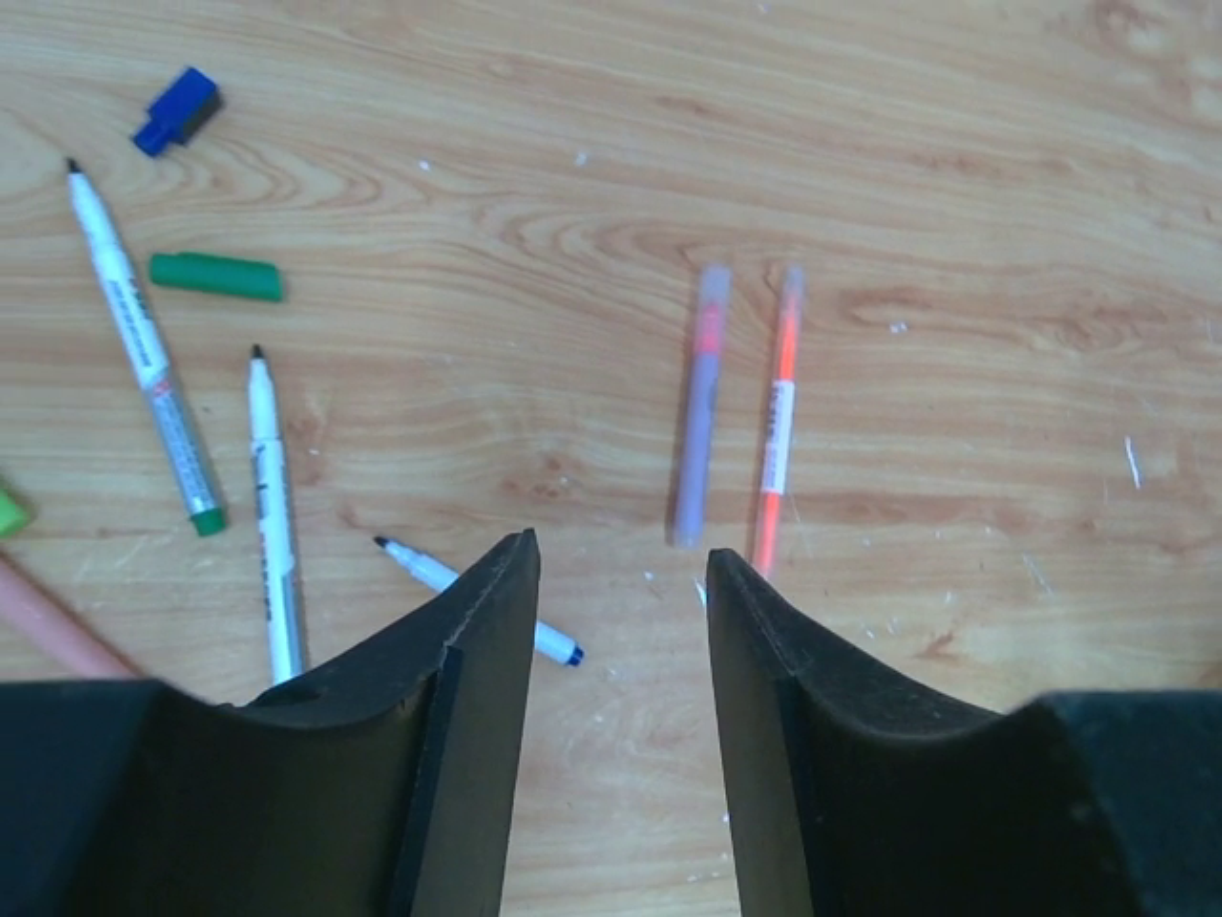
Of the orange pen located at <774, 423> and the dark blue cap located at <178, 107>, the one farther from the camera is the orange pen.
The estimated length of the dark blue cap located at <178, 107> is 3.4 cm.
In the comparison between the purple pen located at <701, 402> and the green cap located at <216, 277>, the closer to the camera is the green cap.
